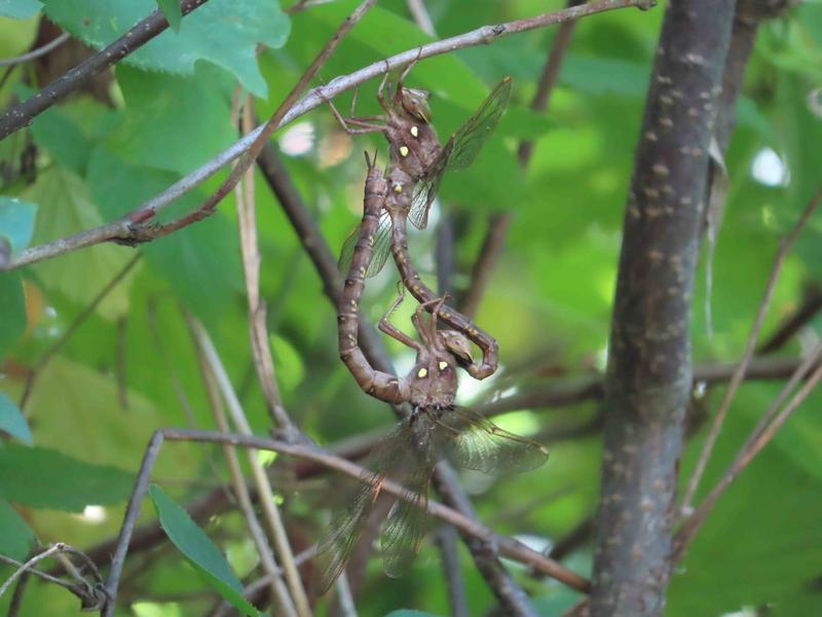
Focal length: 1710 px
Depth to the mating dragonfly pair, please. Estimated at 310 millimeters.
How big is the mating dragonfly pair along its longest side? Somewhere around 92 millimeters.
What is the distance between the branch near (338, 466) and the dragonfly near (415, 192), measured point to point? Just about 52 millimeters.
